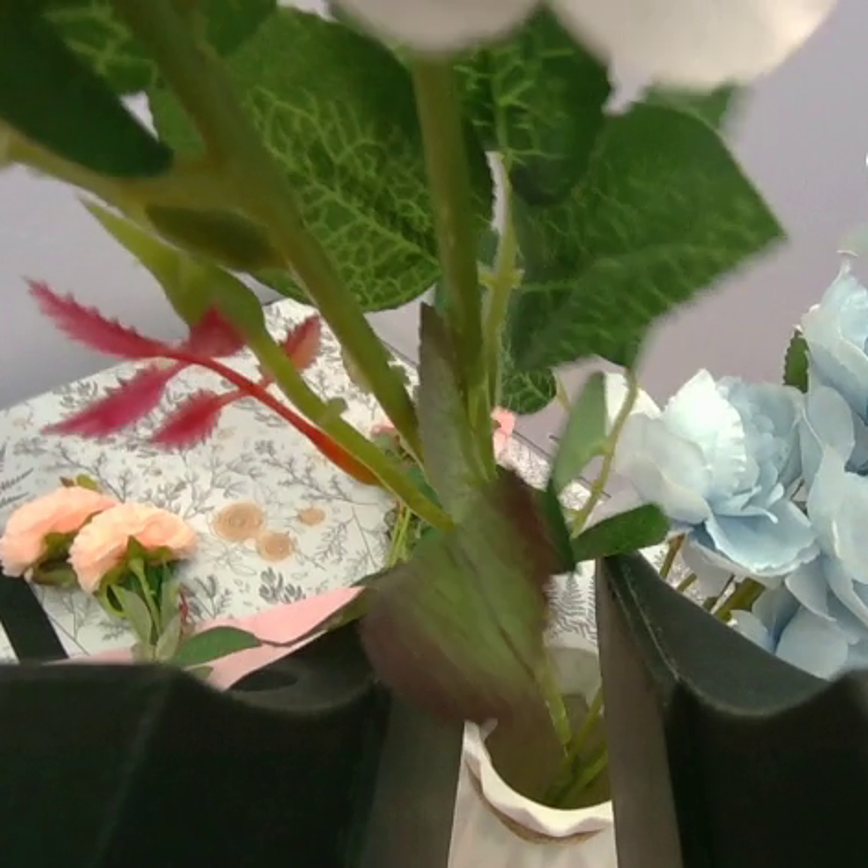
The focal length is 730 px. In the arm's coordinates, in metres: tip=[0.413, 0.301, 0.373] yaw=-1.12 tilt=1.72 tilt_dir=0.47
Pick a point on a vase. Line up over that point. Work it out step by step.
Vase: at (511, 839)
Going straight down, the gripper lands at: (490, 791)
Error right in the image ≈ 0.009 m
Error up in the image ≈ -0.006 m
Image right, in the arm's axes = (cos(yaw), sin(yaw)) = (cos(-1.12), sin(-1.12)) = (0.436, -0.900)
Image up, in the arm's axes = (-sin(yaw), cos(yaw)) = (0.900, 0.436)
Move = error right × image right + error up × image up = 0.009 × (0.436, -0.900) + (-0.006) × (0.900, 0.436) = (-0.001, -0.011) m
Goal = tip + move = (0.413, 0.301) + (-0.001, -0.011) = (0.412, 0.290) m
Distance to move = √((-0.001)² + (-0.011)²) = 0.011 m
Lined up before the move (within 0.02 m)? 0.011 < 0.02, so yes
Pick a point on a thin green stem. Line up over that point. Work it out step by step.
Thin green stem: at (240, 161)
Going straight down, the gripper lands at: (490, 791)
Error right in the image ≈ -0.042 m
Error up in the image ≈ -0.018 m, ignoring height (the point only appears above the landing spot because of the viewpoint)
Image right, in the arm's axes = (cos(yaw), sin(yaw)) = (cos(-1.12), sin(-1.12)) = (0.436, -0.900)
Image up, in the arm's axes = (-sin(yaw), cos(yaw)) = (0.900, 0.436)
Move = error right × image right + error up × image up = -0.042 × (0.436, -0.900) + (-0.018) × (0.900, 0.436) = (-0.035, 0.030) m
Goal = tip + move = (0.413, 0.301) + (-0.035, 0.030) = (0.378, 0.331) m
Distance to move = √((-0.035)² + 0.030²) = 0.046 m
Lined up before the move (within 0.02 m)? 0.046 ≥ 0.02, so no
